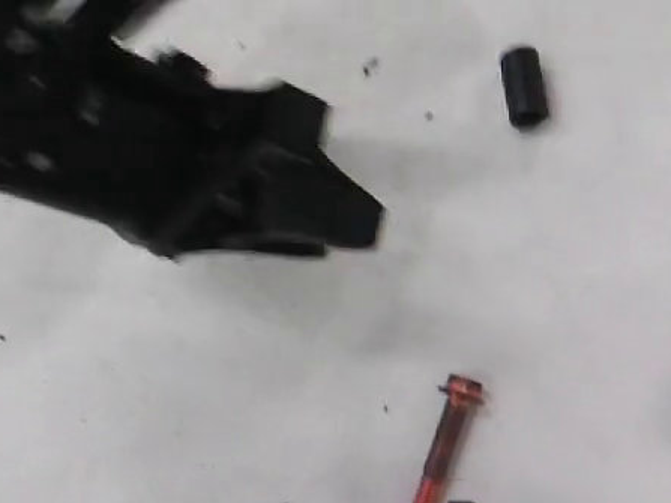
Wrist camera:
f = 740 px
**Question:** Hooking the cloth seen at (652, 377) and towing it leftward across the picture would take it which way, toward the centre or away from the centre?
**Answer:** Toward the centre

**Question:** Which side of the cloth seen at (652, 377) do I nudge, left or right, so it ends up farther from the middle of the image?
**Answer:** Left

